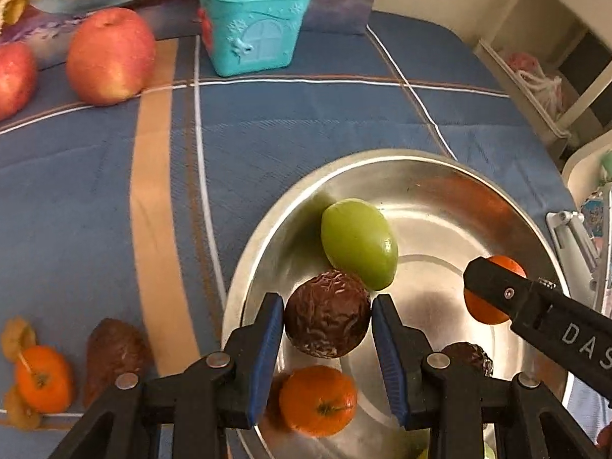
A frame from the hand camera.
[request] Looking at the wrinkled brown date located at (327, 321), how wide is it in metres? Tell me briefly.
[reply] About 0.034 m across.
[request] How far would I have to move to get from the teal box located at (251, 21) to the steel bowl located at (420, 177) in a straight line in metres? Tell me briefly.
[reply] Around 0.162 m.
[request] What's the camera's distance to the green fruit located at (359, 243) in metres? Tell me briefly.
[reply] Its depth is about 0.152 m.
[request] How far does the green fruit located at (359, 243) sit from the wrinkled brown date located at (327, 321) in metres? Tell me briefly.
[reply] Looks like 0.052 m.
